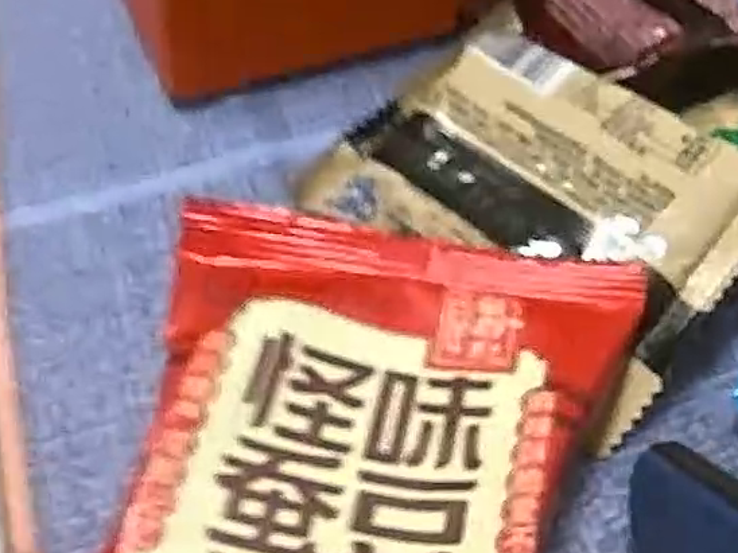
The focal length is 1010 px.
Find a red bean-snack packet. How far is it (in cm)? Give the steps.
Pixel: (375, 407)
Endpoints: (145, 443), (540, 540)
Apparent span = √((540 − 145)² + (540 − 443)²) = 407 px
Real span ≈ 6.3 cm
Distance = focal length × real span ÷ apparent span = 1010 × 6.3 ÷ 407 = 15.6 cm
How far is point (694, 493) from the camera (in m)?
0.12
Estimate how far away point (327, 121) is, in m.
0.26
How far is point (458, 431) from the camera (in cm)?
15.6
